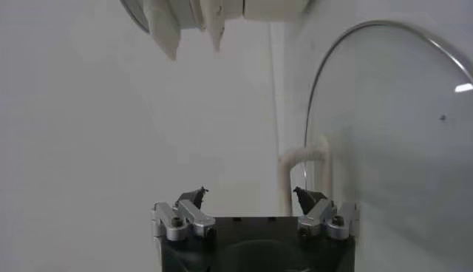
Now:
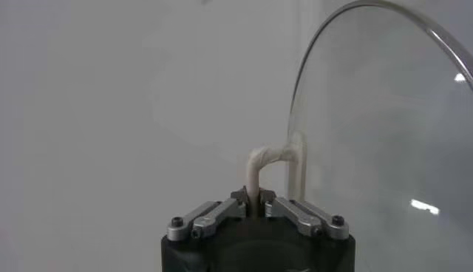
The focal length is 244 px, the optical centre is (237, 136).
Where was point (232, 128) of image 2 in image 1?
[210, 165]
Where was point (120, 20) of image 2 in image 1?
[101, 72]
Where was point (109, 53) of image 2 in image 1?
[92, 102]
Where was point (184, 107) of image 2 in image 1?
[164, 147]
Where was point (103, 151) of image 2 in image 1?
[86, 194]
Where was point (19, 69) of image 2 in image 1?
[6, 122]
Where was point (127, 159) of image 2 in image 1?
[110, 201]
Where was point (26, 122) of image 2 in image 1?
[11, 171]
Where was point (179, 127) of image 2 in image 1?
[160, 166]
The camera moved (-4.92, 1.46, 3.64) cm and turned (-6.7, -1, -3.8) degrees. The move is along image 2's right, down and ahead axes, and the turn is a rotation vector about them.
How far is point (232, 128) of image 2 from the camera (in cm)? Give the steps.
Match in image 1: (210, 165)
Lens distortion: small
Without the rotation = (210, 165) rotated by (6.7, 1, 3.8) degrees = (214, 135)
Shift in x = 214 - 232 = -18 px
Pixels from centre = 214 - 237 = -23 px
Depth = (focal length * move right - pixels from centre * move ahead) / shift = (244 * (-4.92) - (-23) * 3.64) / (-18) = (-1200.48 - (-83.72)) / (-18) = -1116.76 / (-18) = 62.0 cm
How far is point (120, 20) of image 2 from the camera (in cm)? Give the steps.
Match in image 1: (101, 72)
Lens distortion: small
Without the rotation = (101, 72) rotated by (6.7, 1, 3.8) degrees = (107, 32)
Shift in x = 107 - 120 = -13 px
Pixels from centre = 107 - 237 = -130 px
Depth = (focal length * move right - pixels from centre * move ahead) / shift = (244 * (-4.92) - (-130) * 3.64) / (-13) = (-1200.48 - (-473.2)) / (-13) = -727.28 / (-13) = 55.9 cm
